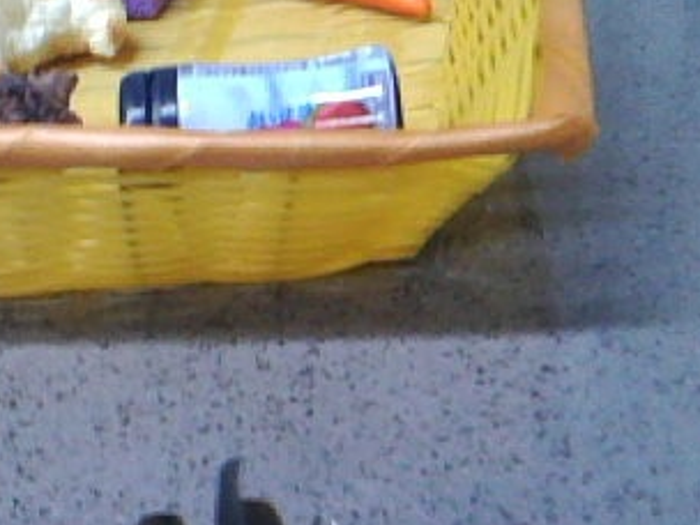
Which is nearest the camera out of the spot at pixel (378,81) and the spot at pixel (325,189)?
Answer: spot at pixel (325,189)
Which is nearest the camera out of the spot at pixel (468,512) and the spot at pixel (263,111)?
Answer: spot at pixel (468,512)
Which is nearest the camera out of the spot at pixel (176,33) and the spot at pixel (544,33)?
Answer: spot at pixel (544,33)
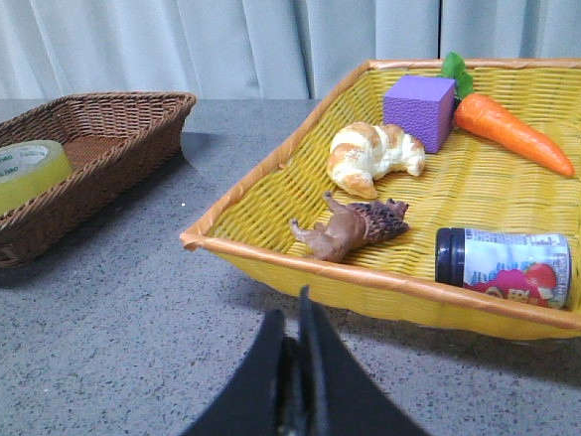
Which is nearest the camera out of the spot at pixel (424,340) and the spot at pixel (155,97)?
Answer: spot at pixel (424,340)
Which is nearest the camera out of the spot at pixel (120,105) and the spot at pixel (229,289)?
Answer: spot at pixel (229,289)
Which is nearest the camera out of the spot at pixel (537,407) and the spot at pixel (149,359)?
Answer: spot at pixel (537,407)
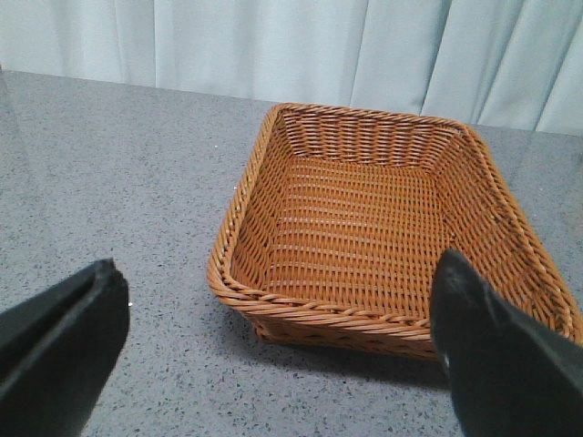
Which is nearest the camera out of the spot at pixel (186,290) and the spot at pixel (557,251)?
Answer: spot at pixel (186,290)
Which is nearest the camera out of the spot at pixel (175,313) and the spot at pixel (59,77)?
Answer: spot at pixel (175,313)
Which is nearest the camera out of the spot at pixel (575,398) and the spot at pixel (267,294)?
Answer: spot at pixel (575,398)
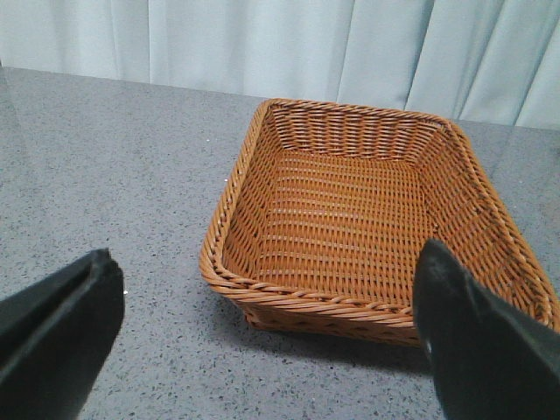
Which is nearest the camera out of the spot at pixel (69,111) and the spot at pixel (230,350)?
Answer: spot at pixel (230,350)
Which is nearest the camera out of the spot at pixel (329,214) and the spot at pixel (490,273)?
Answer: spot at pixel (490,273)
Which is nearest the camera out of the spot at pixel (48,110) and the spot at pixel (515,254)?
Answer: spot at pixel (515,254)
